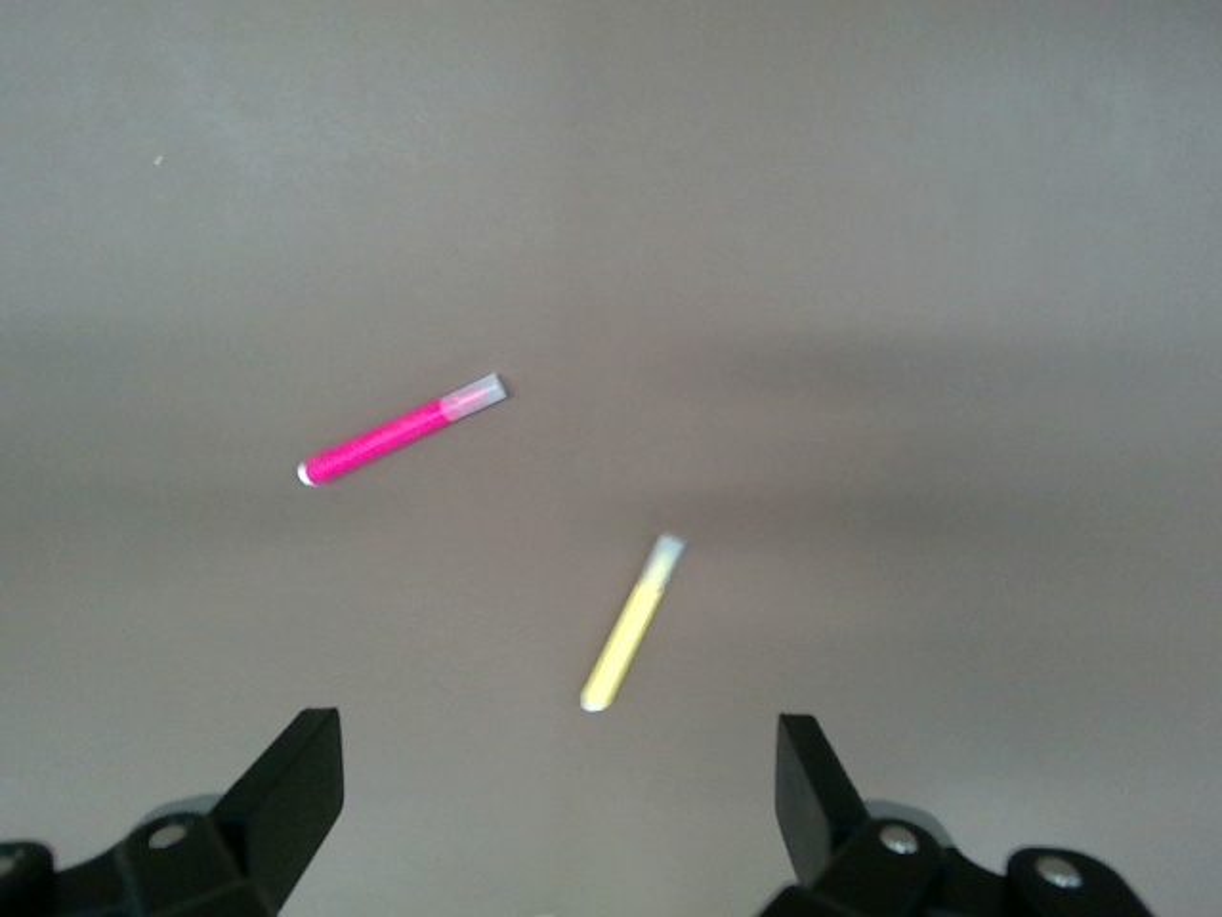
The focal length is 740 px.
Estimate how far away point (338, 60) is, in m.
0.377
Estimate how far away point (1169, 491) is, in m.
0.454
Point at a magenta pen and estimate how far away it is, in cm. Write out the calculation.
Pixel: (340, 459)
Endpoints: (300, 479), (502, 384)
Size in pixels = sqrt((502 - 300)**2 + (479 - 384)**2) = 223 px
Real size ~ 13.6 cm
Distance from the camera = focal length * real size / size in pixels = 740 * 13.6 / 223 = 45.1 cm
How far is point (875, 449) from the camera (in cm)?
44.4
